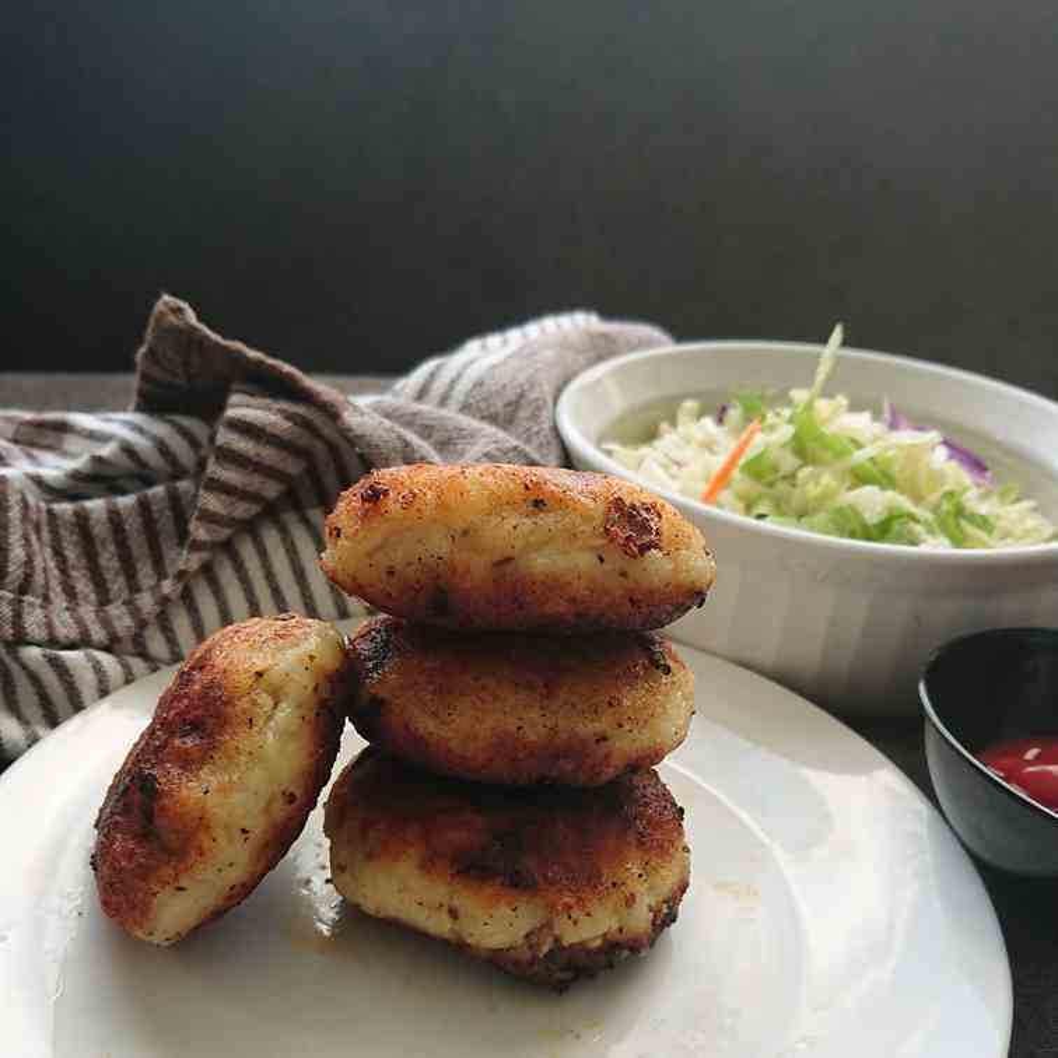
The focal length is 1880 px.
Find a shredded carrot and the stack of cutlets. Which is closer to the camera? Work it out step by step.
Shredded carrot: pixel (729, 463), depth ≈ 49.6 cm
Stack of cutlets: pixel (515, 713), depth ≈ 34.3 cm
Comparison: 34.3 < 49.6
Answer: stack of cutlets
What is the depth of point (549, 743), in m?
0.342
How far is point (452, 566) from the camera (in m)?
0.335
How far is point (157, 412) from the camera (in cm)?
48.4
